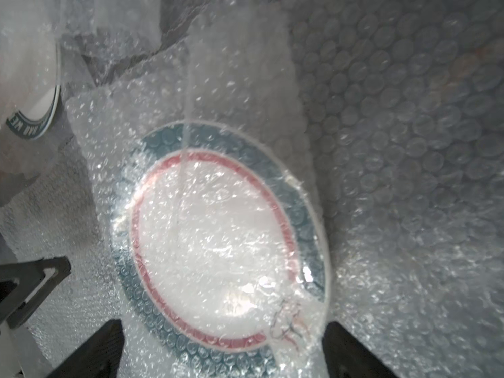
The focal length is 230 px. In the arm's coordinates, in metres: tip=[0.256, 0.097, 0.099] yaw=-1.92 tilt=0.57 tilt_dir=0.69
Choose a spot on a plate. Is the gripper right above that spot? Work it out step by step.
Plate: at (221, 247)
Going straight down, the gripper lands at: (284, 257)
Error right in the picture ≈ -0.050 m
Error up in the picture ≈ 0.000 m
Picture right, in the arm's axes = (cos(yaw), sin(yaw)) = (cos(-1.92), sin(-1.92)) = (-0.342, -0.940)
Picture up, in the arm's axes = (-sin(yaw), cos(yaw)) = (0.940, -0.342)
Move = error right * picture right + error up * picture up = -0.050 * (-0.342, -0.940) + 0.000 * (0.940, -0.342) = (0.017, 0.047) m
Target = tip + move = (0.256, 0.097) + (0.017, 0.047) = (0.273, 0.144) m
Distance to move = sqrt(0.017^2 + 0.047^2) = 0.050 m
Lined up (within 0.02 m)? 0.050 >= 0.02, so no
